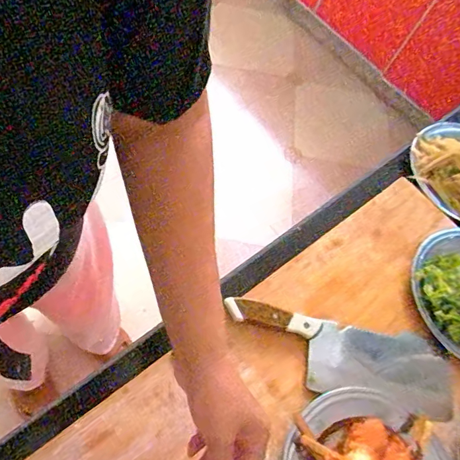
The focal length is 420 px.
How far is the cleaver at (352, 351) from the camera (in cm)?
53.6
